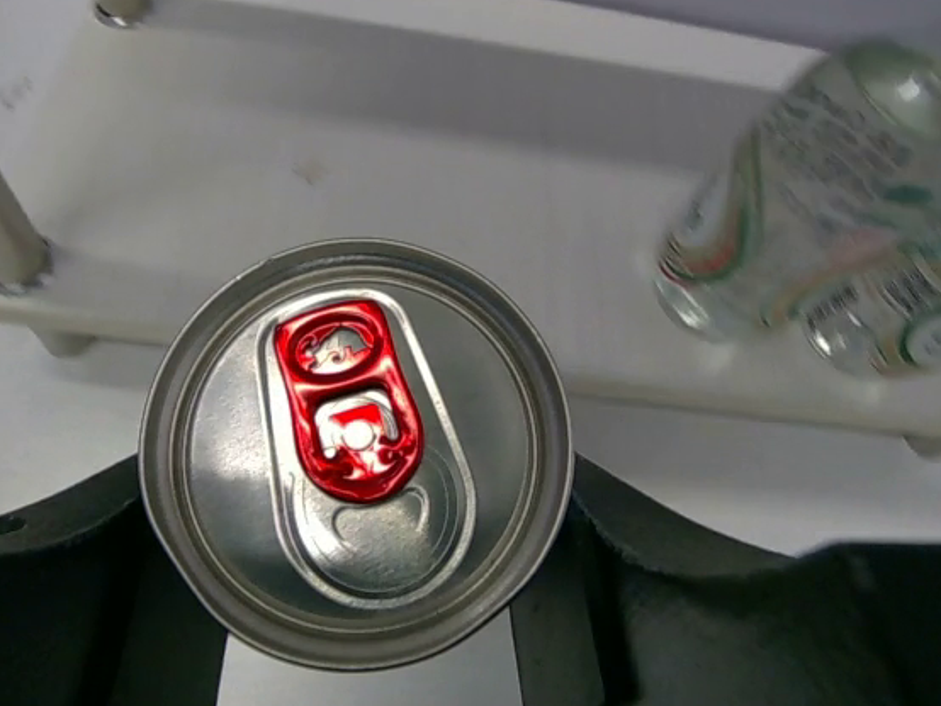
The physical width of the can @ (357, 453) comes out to 0.056 m.
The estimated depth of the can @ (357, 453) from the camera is 0.086 m.
